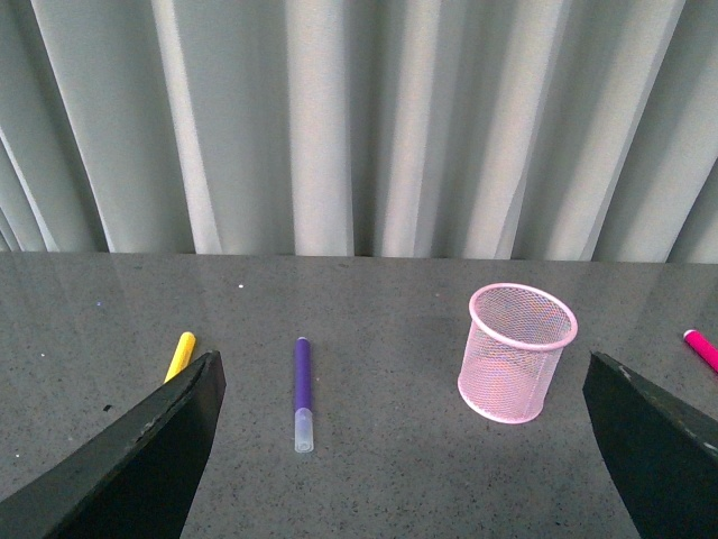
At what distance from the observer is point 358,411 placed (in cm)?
40.8

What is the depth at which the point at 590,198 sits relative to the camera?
2.034 ft

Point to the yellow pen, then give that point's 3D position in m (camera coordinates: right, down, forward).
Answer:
(181, 354), at (-0.180, 0.079, 0.450)

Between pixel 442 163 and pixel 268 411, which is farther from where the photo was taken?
pixel 442 163

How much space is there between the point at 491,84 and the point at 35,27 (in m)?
0.548

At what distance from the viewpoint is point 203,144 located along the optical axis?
55.7 centimetres

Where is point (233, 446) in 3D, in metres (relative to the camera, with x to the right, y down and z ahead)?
(-0.104, 0.142, 0.372)

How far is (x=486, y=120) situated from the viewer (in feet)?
1.913

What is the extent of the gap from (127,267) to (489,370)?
500mm

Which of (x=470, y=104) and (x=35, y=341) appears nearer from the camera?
(x=35, y=341)

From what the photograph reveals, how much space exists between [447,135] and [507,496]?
1.427ft

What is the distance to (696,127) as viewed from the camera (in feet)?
1.881

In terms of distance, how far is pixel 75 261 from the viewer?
0.626 meters

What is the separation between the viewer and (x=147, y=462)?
0.231 ft

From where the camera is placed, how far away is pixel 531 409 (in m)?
0.393

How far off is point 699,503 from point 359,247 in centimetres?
62.4

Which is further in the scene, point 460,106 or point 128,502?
point 460,106

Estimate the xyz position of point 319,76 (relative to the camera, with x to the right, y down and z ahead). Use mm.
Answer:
(-46, -231, 517)
